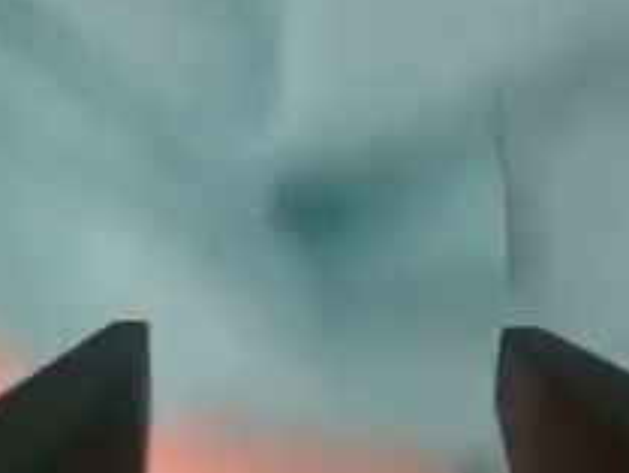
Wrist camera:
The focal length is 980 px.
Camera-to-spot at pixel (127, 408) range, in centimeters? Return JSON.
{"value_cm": 8}
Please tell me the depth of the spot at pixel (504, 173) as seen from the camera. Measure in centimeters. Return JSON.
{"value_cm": 25}
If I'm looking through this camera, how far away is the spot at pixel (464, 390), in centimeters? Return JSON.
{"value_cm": 25}
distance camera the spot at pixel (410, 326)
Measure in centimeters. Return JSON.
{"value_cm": 26}
